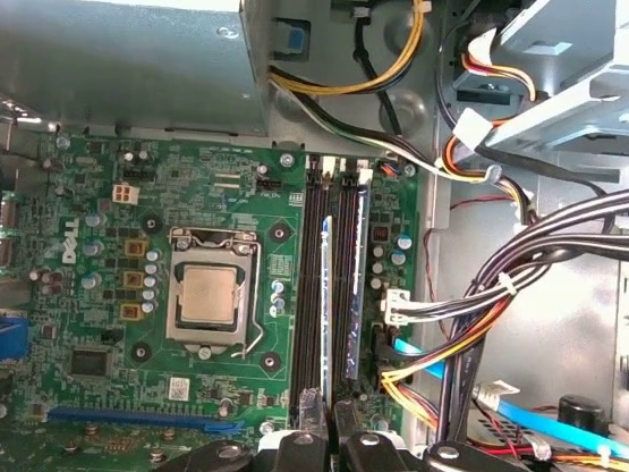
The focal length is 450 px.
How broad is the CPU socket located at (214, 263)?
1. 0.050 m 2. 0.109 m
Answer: 1. 0.050 m
